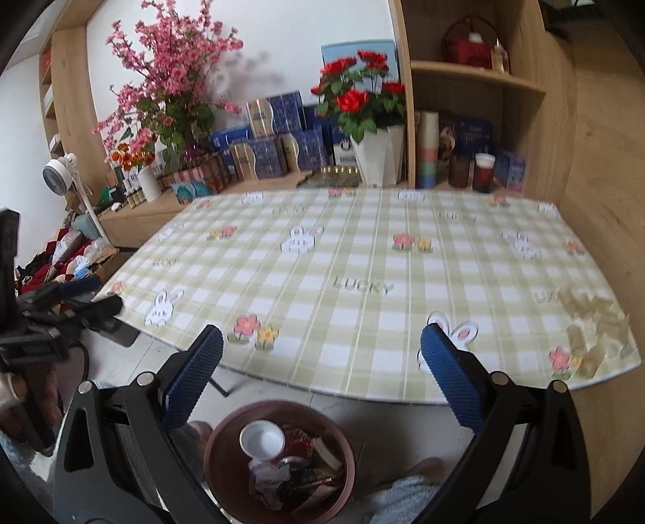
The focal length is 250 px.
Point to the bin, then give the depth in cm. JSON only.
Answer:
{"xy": [226, 443], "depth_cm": 34.8}

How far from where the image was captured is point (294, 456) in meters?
0.366

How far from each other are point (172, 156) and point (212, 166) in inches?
15.96

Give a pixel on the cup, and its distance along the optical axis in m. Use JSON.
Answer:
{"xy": [262, 439], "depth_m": 0.397}

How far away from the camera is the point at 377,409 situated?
64.0 centimetres

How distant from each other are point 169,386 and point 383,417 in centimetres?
73.9

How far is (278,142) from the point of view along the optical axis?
868 millimetres

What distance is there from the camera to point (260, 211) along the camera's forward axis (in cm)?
64.9

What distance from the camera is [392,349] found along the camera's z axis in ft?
0.940

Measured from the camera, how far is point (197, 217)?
2.291ft

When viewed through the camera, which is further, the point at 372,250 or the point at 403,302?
the point at 372,250

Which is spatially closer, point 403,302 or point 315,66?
point 403,302

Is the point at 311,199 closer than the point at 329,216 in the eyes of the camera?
No

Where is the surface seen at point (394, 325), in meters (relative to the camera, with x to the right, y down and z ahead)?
(0.096, 0.090, 0.313)

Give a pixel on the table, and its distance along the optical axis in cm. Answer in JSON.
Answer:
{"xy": [363, 258], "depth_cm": 43.4}

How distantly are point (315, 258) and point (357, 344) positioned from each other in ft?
0.643

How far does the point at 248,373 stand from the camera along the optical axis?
284 mm

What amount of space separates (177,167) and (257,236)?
3.028 feet

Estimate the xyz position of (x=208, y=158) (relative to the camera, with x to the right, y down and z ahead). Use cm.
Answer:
(-53.4, -46.7, 100.0)

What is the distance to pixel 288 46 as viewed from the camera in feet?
2.455
